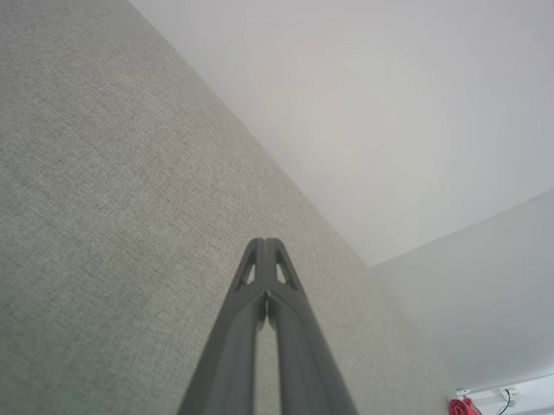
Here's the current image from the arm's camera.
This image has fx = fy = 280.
- point 80,362 depth from viewpoint (cm): 13.4
- point 413,283 or point 44,95 in front: point 44,95
- distant one of point 124,134, point 55,289: point 124,134
- camera range to point 289,208 (cm): 37.0
- point 389,169 camera depth (cm): 66.1
- direct distance point 44,95–point 55,289 (cm): 13.7
- true distance point 80,362 to point 389,169 (cm): 65.8
